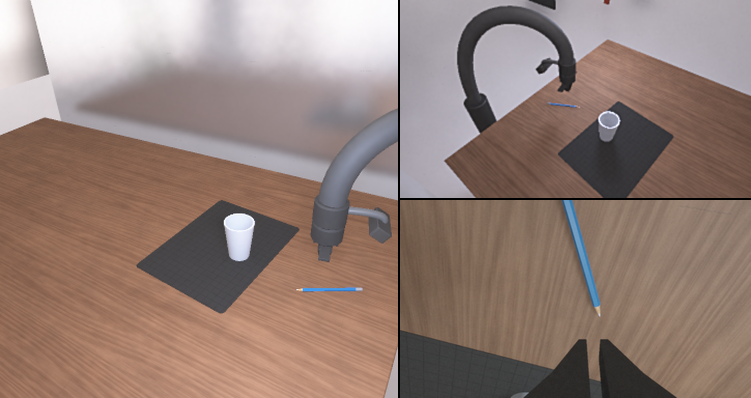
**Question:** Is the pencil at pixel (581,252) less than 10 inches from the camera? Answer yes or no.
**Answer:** yes

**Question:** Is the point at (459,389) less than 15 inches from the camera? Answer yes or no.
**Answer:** yes

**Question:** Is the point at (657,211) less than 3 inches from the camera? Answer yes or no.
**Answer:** no

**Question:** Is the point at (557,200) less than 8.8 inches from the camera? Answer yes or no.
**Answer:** yes

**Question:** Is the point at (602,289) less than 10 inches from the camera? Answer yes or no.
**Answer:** yes

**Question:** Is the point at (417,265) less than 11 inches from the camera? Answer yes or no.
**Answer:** yes

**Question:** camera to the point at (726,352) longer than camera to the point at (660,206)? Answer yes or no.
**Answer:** yes

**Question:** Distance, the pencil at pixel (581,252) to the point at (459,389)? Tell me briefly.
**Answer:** Approximately 9.1 inches.

